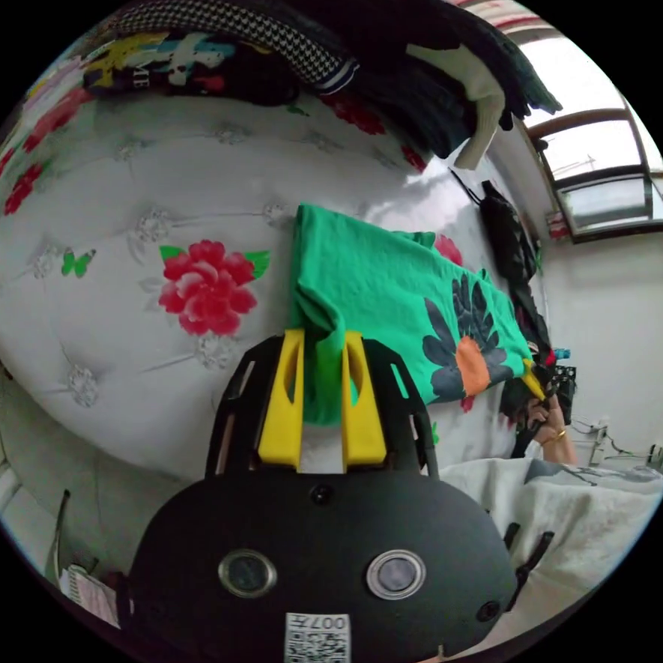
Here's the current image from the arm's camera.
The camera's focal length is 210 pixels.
Tell me if point (278, 206) is farther away than point (148, 291).

Yes.

Which is closer to the camera if you compare point (285, 277) and point (192, 277)?

point (192, 277)

For point (328, 464) and point (228, 210), how much farther from the camera is the first? (Unit: mm) Number only.

29

Say the depth of point (323, 153). (Unit: mm) Number only.

226

If you measured straight from point (278, 206) to point (328, 464) with a ruler, what would you get? (Unit: mm) Number only.

276

